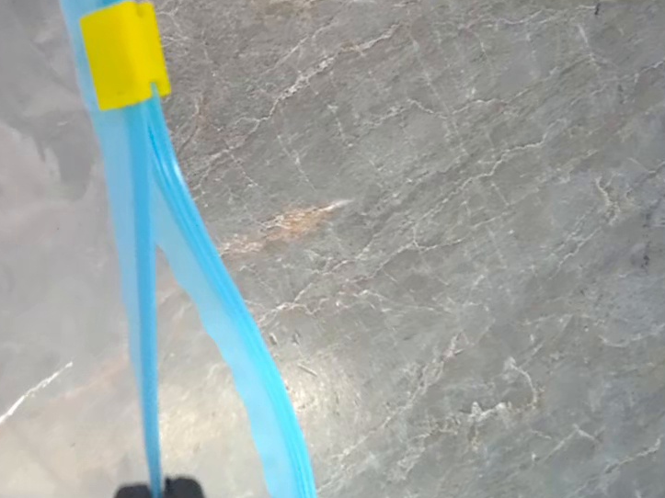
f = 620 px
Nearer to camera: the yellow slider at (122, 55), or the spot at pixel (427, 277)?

The yellow slider at (122, 55)

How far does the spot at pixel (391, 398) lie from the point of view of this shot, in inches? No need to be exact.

12in

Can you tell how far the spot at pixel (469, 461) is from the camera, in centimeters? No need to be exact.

33cm

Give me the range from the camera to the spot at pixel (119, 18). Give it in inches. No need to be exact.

3in

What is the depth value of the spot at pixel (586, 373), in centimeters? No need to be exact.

35cm

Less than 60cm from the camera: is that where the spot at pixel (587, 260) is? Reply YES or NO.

YES

